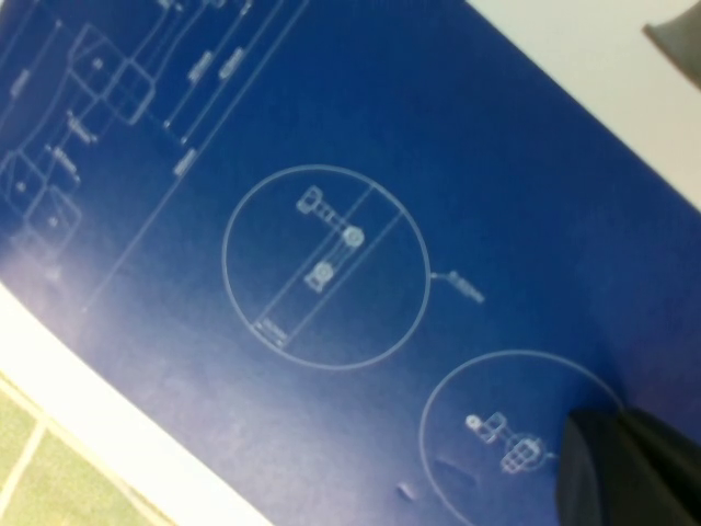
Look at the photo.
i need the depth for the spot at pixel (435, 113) 11.6 centimetres
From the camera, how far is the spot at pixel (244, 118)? 12.4 centimetres
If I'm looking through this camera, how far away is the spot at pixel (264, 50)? 12.0 centimetres
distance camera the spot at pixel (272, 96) 12.2 centimetres
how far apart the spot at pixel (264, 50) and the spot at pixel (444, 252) 4.9 centimetres
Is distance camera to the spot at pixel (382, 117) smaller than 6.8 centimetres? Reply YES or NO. NO
